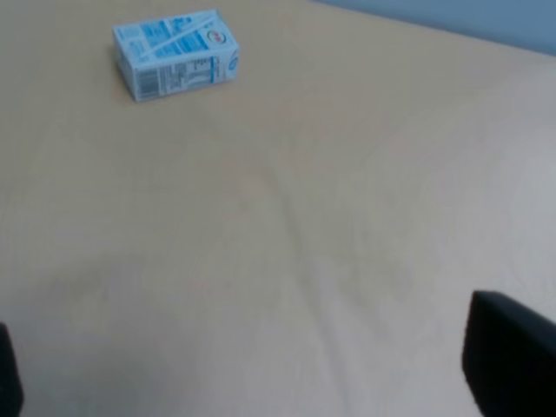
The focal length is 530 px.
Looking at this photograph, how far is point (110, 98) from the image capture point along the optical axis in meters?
0.489

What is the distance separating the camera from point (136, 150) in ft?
1.506

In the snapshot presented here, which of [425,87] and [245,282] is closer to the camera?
[245,282]

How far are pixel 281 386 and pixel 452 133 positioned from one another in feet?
0.973

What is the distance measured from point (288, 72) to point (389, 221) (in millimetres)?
193

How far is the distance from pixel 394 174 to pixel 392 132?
0.165 feet

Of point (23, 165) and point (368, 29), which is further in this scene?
point (368, 29)

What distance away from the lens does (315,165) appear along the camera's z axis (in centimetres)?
47.3

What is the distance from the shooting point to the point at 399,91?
53.9 centimetres

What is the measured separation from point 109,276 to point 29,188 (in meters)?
0.106

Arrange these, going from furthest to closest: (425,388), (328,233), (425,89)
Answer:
(425,89), (328,233), (425,388)

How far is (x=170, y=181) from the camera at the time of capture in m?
0.445

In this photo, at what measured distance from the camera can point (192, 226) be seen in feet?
1.390

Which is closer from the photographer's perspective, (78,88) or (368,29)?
(78,88)

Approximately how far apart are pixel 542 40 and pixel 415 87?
18.1 centimetres

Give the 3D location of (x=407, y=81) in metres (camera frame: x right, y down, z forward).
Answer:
(0.128, -0.142, 0.549)

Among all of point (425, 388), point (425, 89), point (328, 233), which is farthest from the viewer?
point (425, 89)

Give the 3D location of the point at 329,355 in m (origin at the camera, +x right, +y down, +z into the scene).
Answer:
(0.033, 0.096, 0.377)

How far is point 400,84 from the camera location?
545 mm

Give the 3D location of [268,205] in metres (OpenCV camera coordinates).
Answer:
(-0.012, -0.012, 0.443)

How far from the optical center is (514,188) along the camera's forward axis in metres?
0.484

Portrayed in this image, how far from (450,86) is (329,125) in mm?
145

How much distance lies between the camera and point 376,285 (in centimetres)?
41.3
